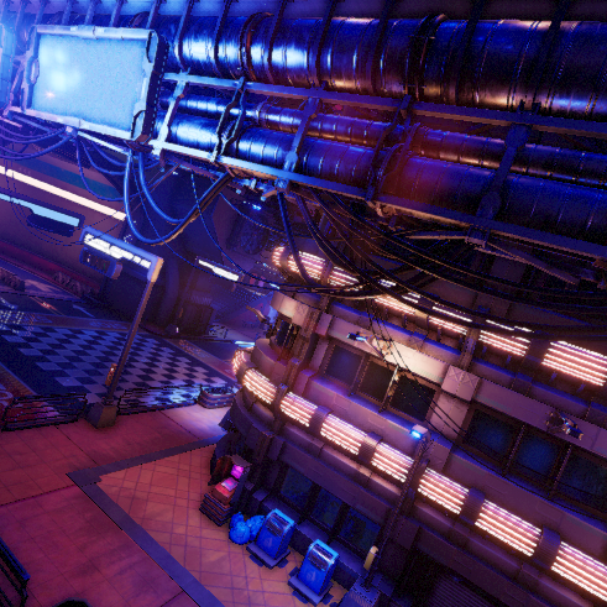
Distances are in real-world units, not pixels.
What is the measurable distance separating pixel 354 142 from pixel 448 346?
6654 millimetres

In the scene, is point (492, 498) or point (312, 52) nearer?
point (312, 52)

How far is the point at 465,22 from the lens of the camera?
8109mm

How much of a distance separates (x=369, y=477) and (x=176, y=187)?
1180 inches

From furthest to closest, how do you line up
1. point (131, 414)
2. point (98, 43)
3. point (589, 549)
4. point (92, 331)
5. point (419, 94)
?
point (92, 331) → point (131, 414) → point (98, 43) → point (589, 549) → point (419, 94)

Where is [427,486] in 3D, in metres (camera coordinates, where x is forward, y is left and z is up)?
(10.98, -3.50, -5.15)

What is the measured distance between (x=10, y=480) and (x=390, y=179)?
13489 mm

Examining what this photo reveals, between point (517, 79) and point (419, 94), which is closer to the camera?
point (517, 79)

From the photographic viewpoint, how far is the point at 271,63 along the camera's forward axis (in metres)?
10.5

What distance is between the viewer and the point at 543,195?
7.55 metres

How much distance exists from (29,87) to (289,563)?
62.2 feet

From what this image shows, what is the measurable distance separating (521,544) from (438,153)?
9990 mm

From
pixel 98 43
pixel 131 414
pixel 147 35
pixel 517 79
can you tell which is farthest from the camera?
pixel 131 414

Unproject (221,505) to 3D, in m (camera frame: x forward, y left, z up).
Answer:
(13.06, 2.65, -6.61)

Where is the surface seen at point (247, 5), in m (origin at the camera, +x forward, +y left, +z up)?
(11.34, 1.56, 8.45)

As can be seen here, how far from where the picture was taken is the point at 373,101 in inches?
364

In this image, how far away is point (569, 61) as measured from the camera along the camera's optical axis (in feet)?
23.0

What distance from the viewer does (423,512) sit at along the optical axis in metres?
11.7

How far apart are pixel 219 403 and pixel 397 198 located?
57.2ft

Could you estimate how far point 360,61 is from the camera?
30.2 feet

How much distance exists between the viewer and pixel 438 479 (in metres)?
10.9

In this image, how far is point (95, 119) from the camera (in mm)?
13205
